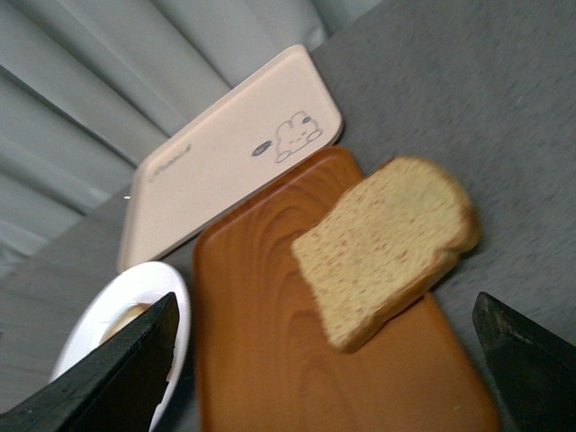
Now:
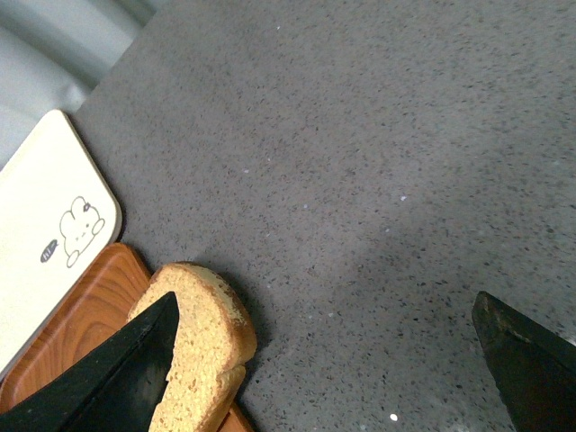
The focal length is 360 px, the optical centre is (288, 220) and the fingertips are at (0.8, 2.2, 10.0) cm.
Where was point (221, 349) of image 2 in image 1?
[448, 228]
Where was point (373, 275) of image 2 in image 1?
out of view
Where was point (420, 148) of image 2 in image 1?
out of view
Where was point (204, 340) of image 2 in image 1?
[428, 219]
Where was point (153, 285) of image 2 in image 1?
[379, 172]
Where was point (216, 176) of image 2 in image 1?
[451, 109]
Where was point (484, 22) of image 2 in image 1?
out of view
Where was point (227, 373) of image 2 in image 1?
[447, 250]
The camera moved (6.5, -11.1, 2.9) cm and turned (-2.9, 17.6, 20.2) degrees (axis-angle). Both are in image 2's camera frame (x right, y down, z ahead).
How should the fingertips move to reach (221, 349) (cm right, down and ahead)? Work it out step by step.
In image 1: (448, 228)
Lens distortion: small
Without the rotation = (448, 228) rotated by (2.9, -17.6, -20.2) degrees = (321, 177)
Parallax in y = 177 − 349 = -172 px
Pixels from centre = 177 − 220 = -43 px
Depth = (focal length × move down − pixels from centre × move ahead) / parallax = (360 × (-11.1) − (-43) × 2.9) / (-172) = (-3996 − (-124.7)) / (-172) = -3871.3 / (-172) = 22.5 cm
Right of the camera = (x − centre x) × depth / focal length = (221 − 288) × 22.5 / 360 = -4.2 cm
Down from the camera = (y − centre y) × depth / focal length = (349 − 220) × 22.5 / 360 = 8.1 cm
From the fingertips = (right, down, depth) − fingertips = (-4.2, 8.1, 22.5) − (0.8, 2.2, 10.0) = (-5.0, 5.9, 12.5) cm
If I closed now, would that point be between the fingertips? no
